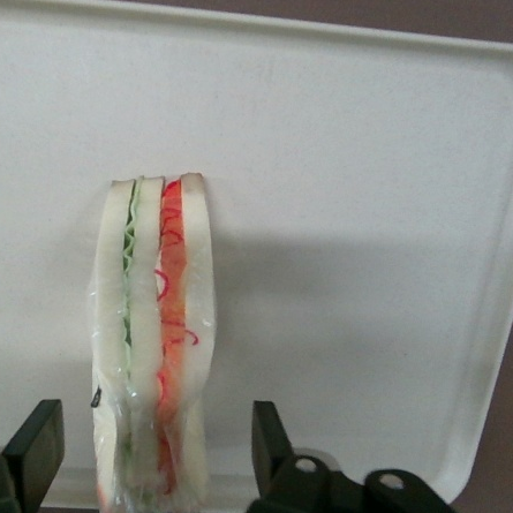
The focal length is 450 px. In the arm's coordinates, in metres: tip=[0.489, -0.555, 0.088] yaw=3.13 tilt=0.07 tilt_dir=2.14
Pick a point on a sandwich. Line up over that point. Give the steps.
Sandwich: at (153, 371)
Spot straight below the gripper: (160, 416)
Gap right in the picture: about -0.002 m
Gap up in the picture: about 0.014 m
Picture right, in the arm's axes = (cos(yaw), sin(yaw)) = (cos(3.13), sin(3.13)) = (-1.000, 0.012)
Picture up, in the arm's axes = (-sin(yaw), cos(yaw)) = (-0.012, -1.000)
Move = gap right * picture right + gap up * picture up = -0.002 * (-1.000, 0.012) + 0.014 * (-0.012, -1.000) = (0.002, -0.014) m
Target = tip + move = (0.489, -0.555) + (0.002, -0.014) = (0.491, -0.569) m
Length of the move = sqrt(0.002^2 + (-0.014)^2) = 0.014 m
Lined up to begin with (within 0.02 m)? 0.014 < 0.02, so yes
